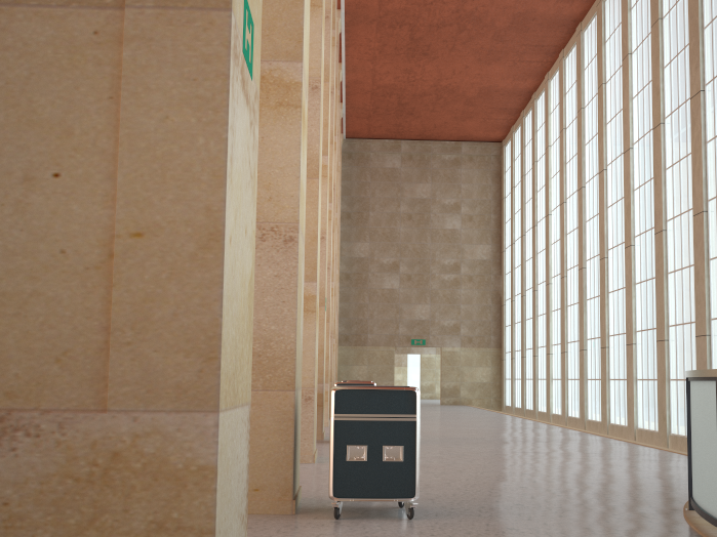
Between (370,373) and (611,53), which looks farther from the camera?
(370,373)

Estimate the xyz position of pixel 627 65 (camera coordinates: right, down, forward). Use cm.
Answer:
(977, -740, 3272)

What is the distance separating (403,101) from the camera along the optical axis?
170ft

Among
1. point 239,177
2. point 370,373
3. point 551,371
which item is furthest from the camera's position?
point 370,373

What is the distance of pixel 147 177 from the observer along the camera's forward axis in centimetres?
465

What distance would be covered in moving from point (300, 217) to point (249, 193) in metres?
5.73

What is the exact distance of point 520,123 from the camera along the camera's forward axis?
53.7 meters

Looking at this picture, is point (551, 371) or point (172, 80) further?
point (551, 371)

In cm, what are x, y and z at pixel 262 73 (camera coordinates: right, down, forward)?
(-121, -246, 1154)

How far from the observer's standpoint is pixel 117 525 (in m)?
4.44

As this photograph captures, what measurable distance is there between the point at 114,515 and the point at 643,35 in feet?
100

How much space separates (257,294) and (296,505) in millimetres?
2666

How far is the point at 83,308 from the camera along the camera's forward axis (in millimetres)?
4597

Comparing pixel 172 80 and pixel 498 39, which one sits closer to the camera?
pixel 172 80

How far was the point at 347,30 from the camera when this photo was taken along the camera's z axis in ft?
136

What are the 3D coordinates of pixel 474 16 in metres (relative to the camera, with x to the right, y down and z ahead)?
(5.05, -10.93, 39.45)

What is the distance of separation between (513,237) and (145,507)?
51845 millimetres

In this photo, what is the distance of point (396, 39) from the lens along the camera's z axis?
42.3 meters

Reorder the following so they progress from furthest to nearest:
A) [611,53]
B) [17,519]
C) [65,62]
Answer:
[611,53] > [65,62] > [17,519]

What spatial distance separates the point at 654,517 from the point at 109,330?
8.32 meters

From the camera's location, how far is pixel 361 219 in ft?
195

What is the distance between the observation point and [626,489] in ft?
44.5

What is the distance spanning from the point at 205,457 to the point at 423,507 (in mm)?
7476
